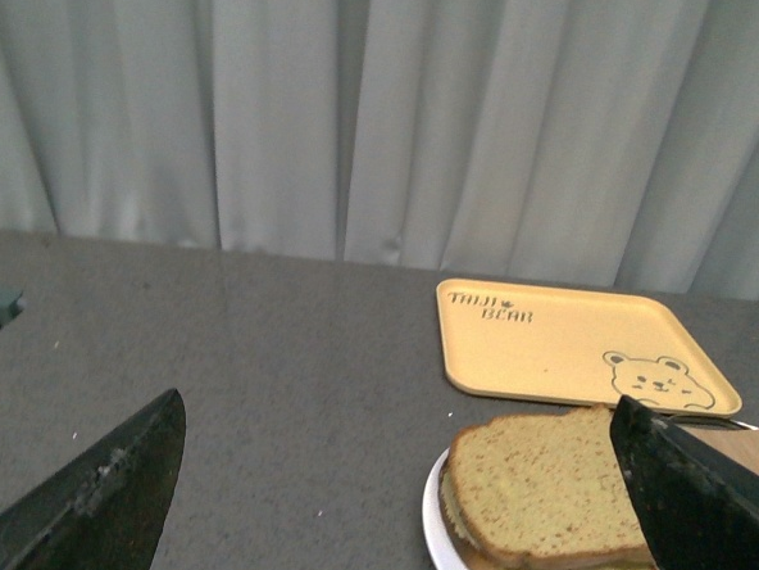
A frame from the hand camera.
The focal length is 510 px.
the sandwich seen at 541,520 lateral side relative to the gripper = right
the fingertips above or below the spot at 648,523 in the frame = above
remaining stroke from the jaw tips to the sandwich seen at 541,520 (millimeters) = 136
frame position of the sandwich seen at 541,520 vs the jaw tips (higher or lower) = lower
